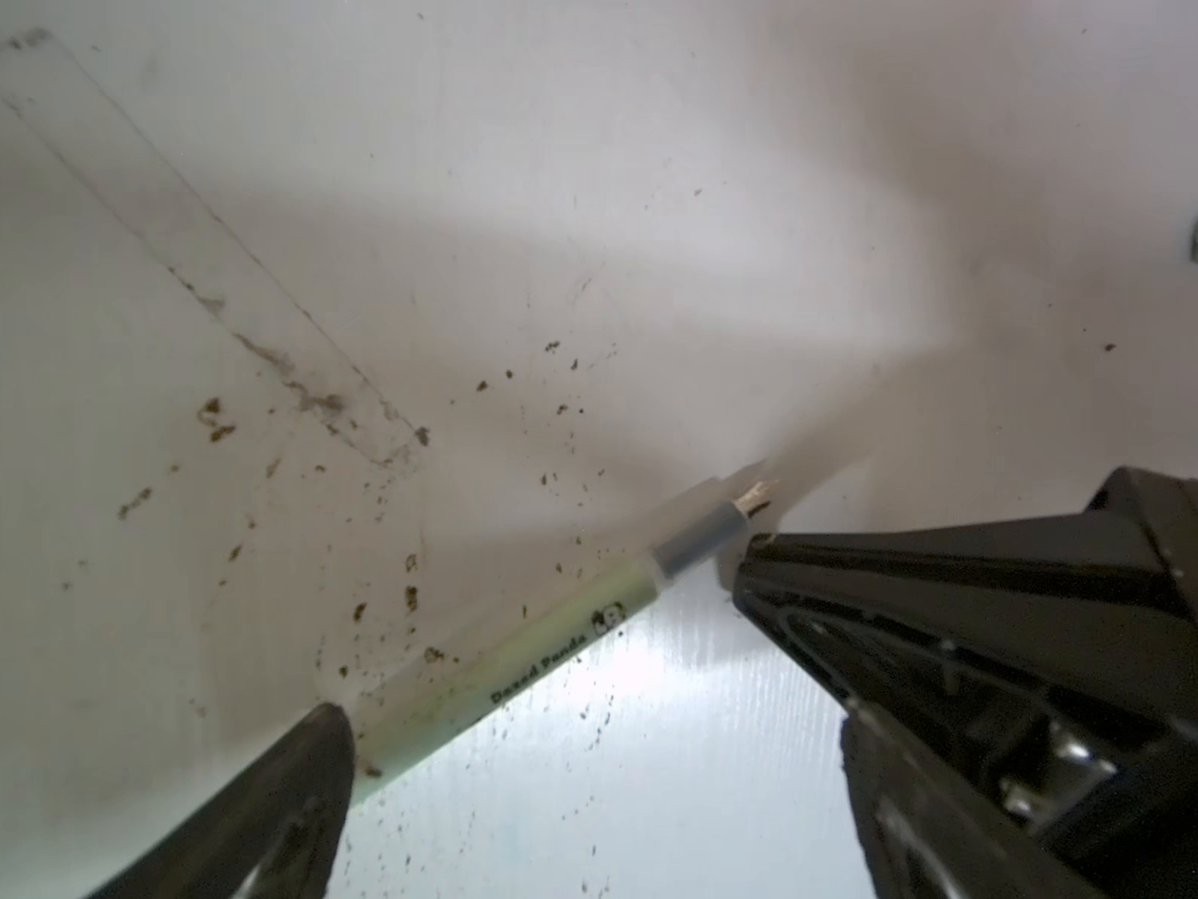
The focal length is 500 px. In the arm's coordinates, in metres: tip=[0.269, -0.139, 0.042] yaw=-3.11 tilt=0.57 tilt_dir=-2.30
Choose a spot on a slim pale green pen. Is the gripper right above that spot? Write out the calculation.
Slim pale green pen: pixel (469, 694)
Going straight down, the gripper lands at: (552, 663)
Offset right in the image ≈ -0.020 m
Offset up in the image ≈ -0.004 m
Image right, in the arm's axes = (cos(yaw), sin(yaw)) = (cos(-3.11), sin(-3.11)) = (-1.000, -0.032)
Image up, in the arm's axes = (-sin(yaw), cos(yaw)) = (0.032, -1.000)
Move = offset right × image right + offset up × image up = -0.020 × (-1.000, -0.032) + (-0.004) × (0.032, -1.000) = (0.020, 0.005) m
Target = tip + move = (0.269, -0.139) + (0.020, 0.005) = (0.289, -0.134) m
Distance to move = √(0.020² + 0.005²) = 0.021 m
Lined up (within 0.02 m)? 0.021 ≥ 0.02, so no
